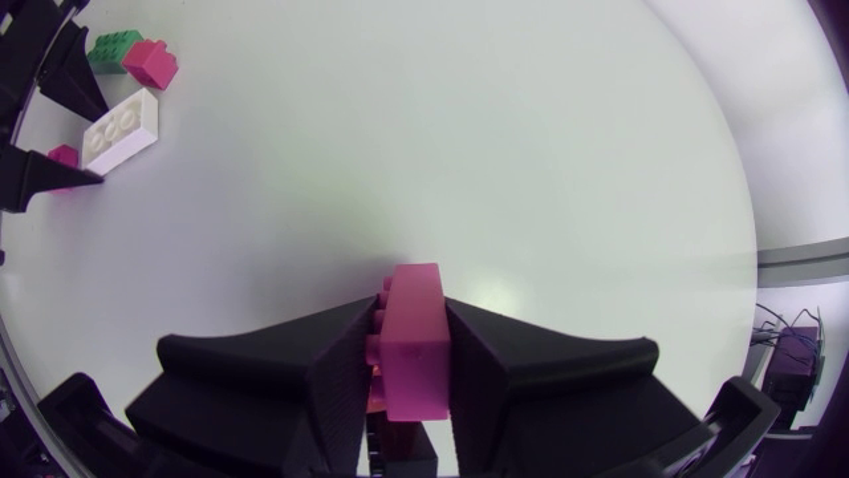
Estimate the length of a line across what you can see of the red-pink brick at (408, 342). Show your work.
Real size ≈ 2.2 cm
Edge pixels: (378, 342), (449, 342)
Apparent size = 449 − 378 = 71 px
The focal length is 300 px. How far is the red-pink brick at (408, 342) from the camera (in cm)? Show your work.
Distance from the camera = focal length × real size / apparent size = 300 × 2.2 / 71 = 9.3 cm
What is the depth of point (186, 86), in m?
0.139
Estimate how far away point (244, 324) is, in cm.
13.2
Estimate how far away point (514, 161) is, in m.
0.170
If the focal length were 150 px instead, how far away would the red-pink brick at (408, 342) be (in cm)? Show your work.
Distance from the camera = focal length × real size / apparent size = 150 × 2.2 / 71 = 4.6 cm
